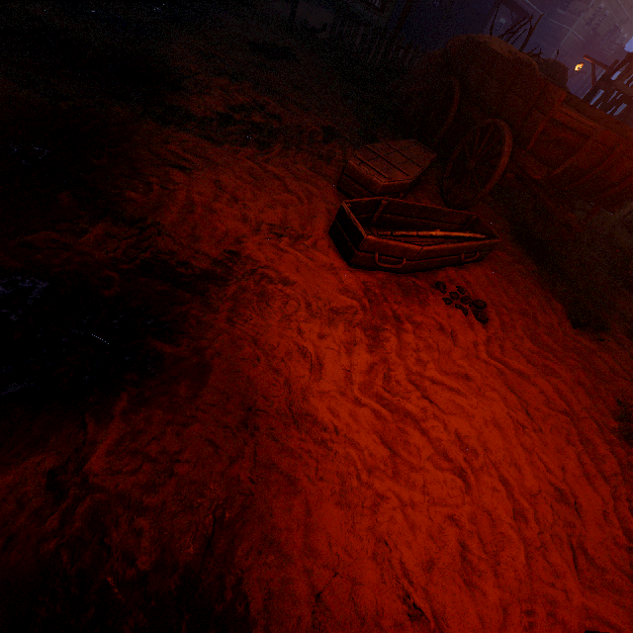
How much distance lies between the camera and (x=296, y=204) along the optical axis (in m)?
3.20

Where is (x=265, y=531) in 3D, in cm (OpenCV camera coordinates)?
(-23, 97, 142)

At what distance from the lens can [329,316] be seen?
2383 mm

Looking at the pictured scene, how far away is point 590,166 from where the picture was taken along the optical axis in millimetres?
3387

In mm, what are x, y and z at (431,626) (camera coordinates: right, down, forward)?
(510, 1372, 1400)

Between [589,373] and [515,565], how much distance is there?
237 centimetres

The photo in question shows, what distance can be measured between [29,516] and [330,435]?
1315mm

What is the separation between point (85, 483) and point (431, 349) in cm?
231

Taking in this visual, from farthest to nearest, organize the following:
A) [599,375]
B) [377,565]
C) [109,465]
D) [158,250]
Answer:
1. [599,375]
2. [158,250]
3. [377,565]
4. [109,465]

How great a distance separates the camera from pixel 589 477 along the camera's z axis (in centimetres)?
230

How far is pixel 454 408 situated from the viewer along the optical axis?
7.46ft

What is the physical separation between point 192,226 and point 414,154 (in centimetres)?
331

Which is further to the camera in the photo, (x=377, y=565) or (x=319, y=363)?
(x=319, y=363)

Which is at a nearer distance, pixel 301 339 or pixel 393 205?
pixel 301 339

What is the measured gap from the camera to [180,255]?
2.26 meters

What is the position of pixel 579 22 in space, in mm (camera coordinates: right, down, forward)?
(23931, -26816, 28844)

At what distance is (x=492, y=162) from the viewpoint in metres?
4.20

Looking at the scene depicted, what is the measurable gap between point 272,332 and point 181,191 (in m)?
1.55

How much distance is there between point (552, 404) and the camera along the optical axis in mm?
2689

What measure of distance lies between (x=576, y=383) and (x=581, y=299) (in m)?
1.55

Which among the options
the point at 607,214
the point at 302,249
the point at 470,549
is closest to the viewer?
the point at 470,549

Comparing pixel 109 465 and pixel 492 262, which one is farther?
pixel 492 262

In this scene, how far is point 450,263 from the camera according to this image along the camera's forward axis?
3439 millimetres
